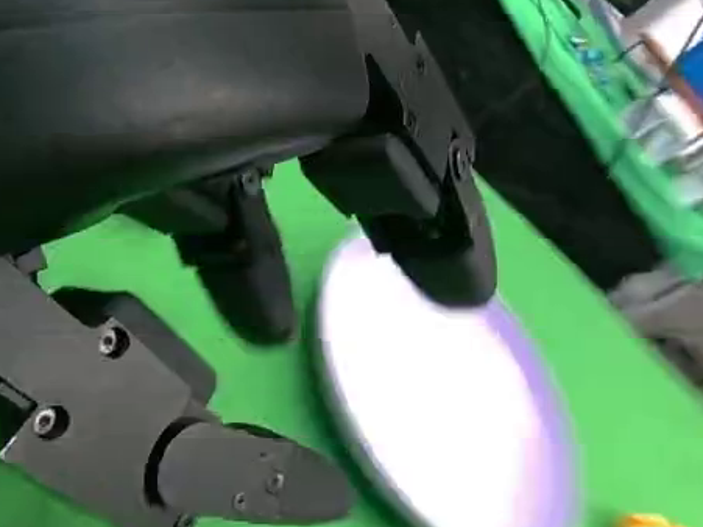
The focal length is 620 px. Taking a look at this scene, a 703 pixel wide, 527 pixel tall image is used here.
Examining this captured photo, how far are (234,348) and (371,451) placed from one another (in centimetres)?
7.3

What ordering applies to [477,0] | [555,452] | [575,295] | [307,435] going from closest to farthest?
[307,435] → [555,452] → [575,295] → [477,0]

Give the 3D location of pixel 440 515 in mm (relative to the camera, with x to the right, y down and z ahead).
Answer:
(43, 121, 287)

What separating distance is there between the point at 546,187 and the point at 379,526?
803mm

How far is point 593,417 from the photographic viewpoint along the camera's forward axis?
0.485 metres

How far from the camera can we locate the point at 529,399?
39.0 centimetres

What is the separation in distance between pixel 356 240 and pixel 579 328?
336 mm

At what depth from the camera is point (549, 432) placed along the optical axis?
376 mm

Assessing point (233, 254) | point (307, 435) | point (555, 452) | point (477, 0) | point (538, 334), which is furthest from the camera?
point (477, 0)

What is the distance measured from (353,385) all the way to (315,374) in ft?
0.066

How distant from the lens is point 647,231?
0.957 meters

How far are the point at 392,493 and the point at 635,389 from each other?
438 millimetres

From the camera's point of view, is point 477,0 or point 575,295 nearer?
point 575,295

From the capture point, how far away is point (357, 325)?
328mm

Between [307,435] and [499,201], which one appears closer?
[307,435]

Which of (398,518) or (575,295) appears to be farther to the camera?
(575,295)

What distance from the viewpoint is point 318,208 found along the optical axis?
38.3cm

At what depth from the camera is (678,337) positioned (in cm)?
321.4

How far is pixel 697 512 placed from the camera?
0.527 m

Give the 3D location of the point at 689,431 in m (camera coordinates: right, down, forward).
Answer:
(0.369, 0.184, 0.643)

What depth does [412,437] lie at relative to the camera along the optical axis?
0.309 meters

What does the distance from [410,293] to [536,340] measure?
0.543ft

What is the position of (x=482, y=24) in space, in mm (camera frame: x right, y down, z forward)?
(187, -342, 881)
